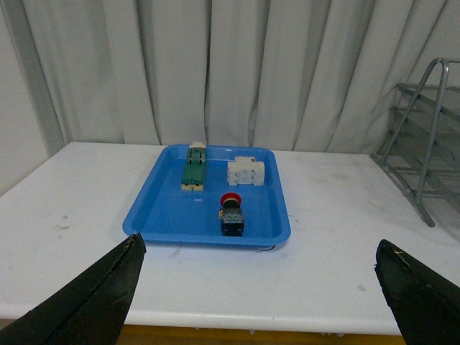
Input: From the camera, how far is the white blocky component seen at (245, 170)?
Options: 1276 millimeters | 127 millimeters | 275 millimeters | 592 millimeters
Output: 592 millimeters
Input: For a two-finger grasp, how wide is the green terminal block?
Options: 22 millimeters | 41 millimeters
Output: 41 millimeters
